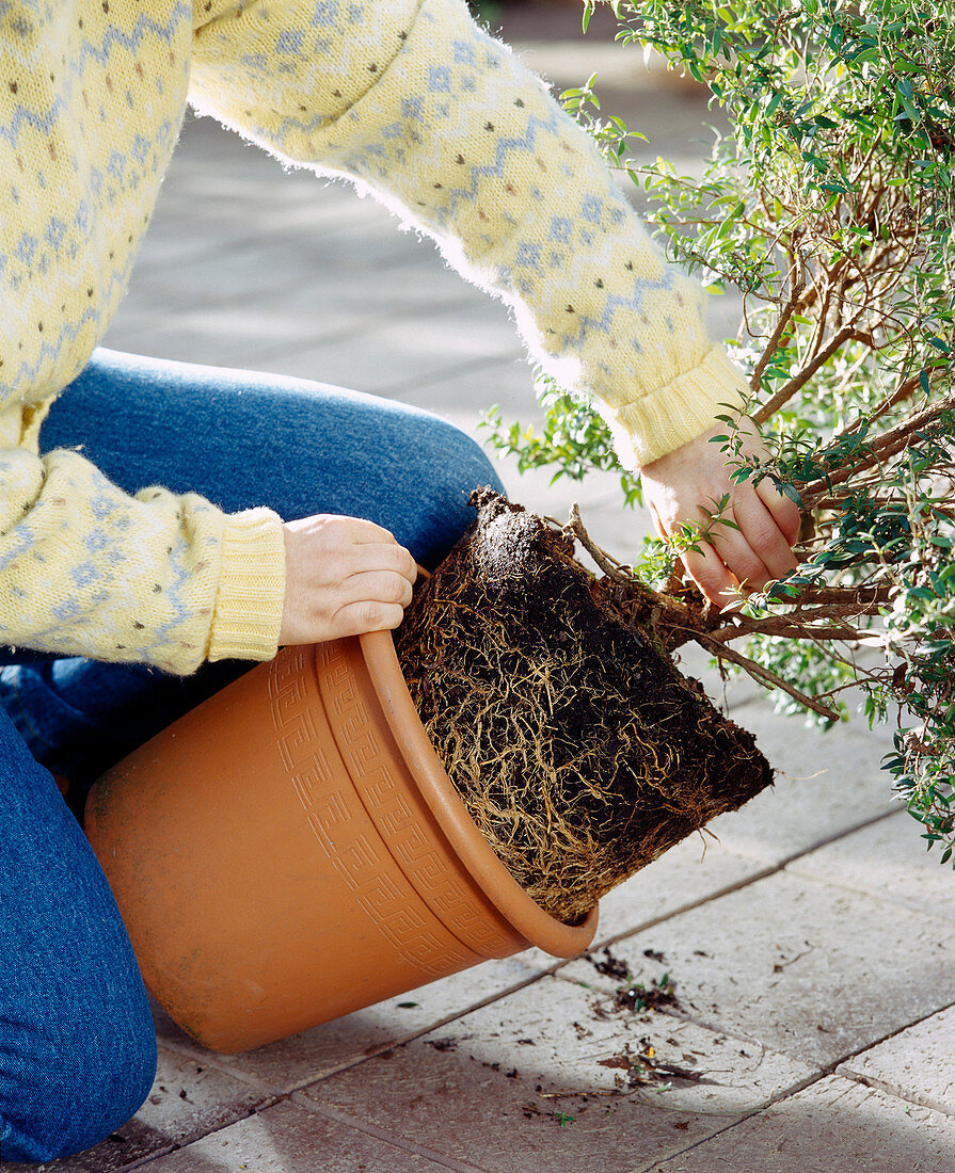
### The terracotta pot located at <302, 854> — how wide is it in reality, in cm?
I'd estimate 26cm.

### What's the real length of the knitted cuff located at <249, 588>, longest dimension, in cm?
Best guess, 9cm.

### Depth estimate for the soil clump located at <561, 714>, please. Answer in cm.
126cm, roughly.

### Work out how far the soil clump located at <561, 714> is from the terracotta pot located at <302, 854>. Answer in cm.
19cm or so.

